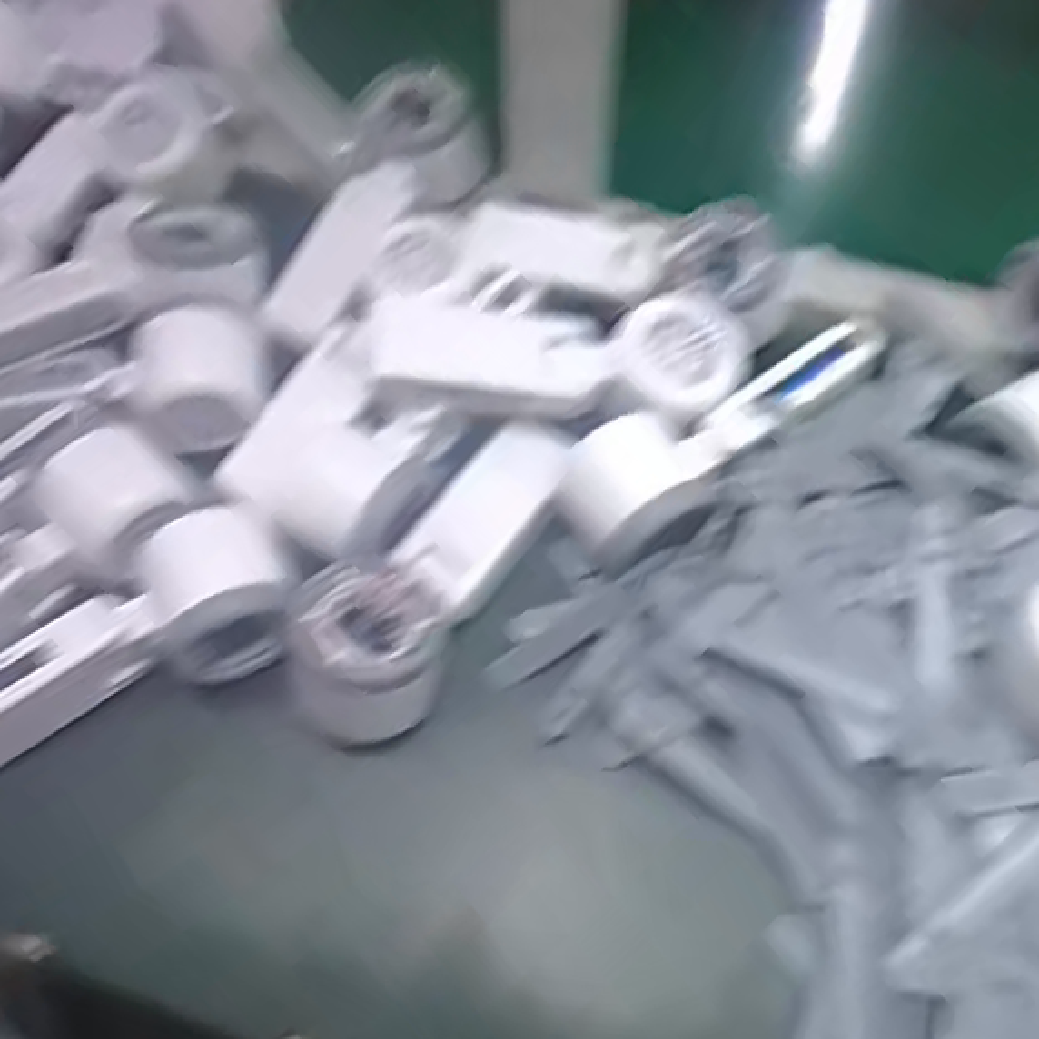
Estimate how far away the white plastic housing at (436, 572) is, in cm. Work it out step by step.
Edges: (527, 422), (331, 740)
Actual size ≈ 16.0 cm
Size in pixels = √((527 − 331)² + (740 − 422)²) = 374 px
Focal length ≈ 1040 px
Depth = focal length × actual size / size in pixels = 1040 × 16.0 / 374 = 44.5 cm
